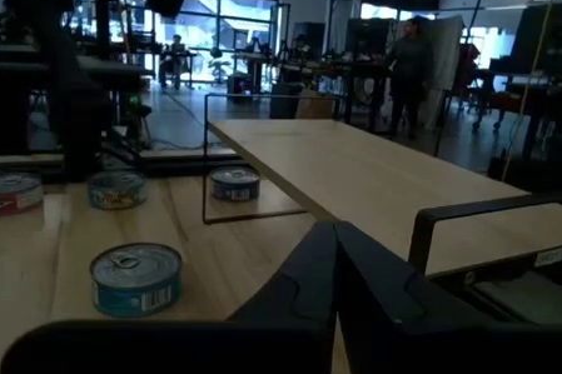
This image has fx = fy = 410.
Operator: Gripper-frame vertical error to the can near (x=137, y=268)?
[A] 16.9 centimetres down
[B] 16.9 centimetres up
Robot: A
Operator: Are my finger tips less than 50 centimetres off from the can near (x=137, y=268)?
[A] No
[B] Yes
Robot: B
